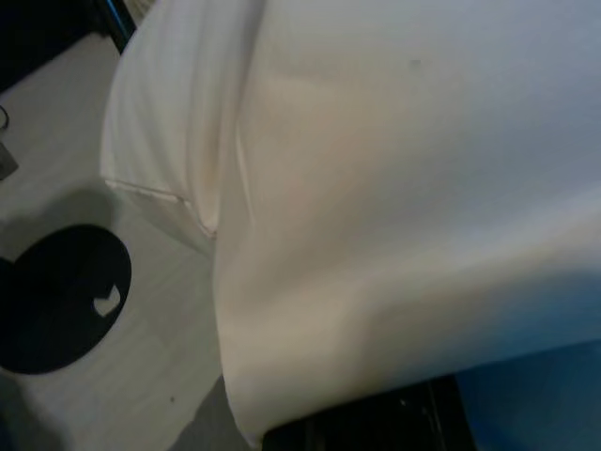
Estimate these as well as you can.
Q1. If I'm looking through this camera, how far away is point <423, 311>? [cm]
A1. ~6.3cm.

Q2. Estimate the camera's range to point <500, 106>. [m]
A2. ~0.062m.

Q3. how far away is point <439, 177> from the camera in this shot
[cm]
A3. ~6.6cm.

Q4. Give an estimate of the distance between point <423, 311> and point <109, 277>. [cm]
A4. ~80.1cm.

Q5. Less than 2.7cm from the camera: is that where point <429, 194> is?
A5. No.

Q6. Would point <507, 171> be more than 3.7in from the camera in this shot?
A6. No.

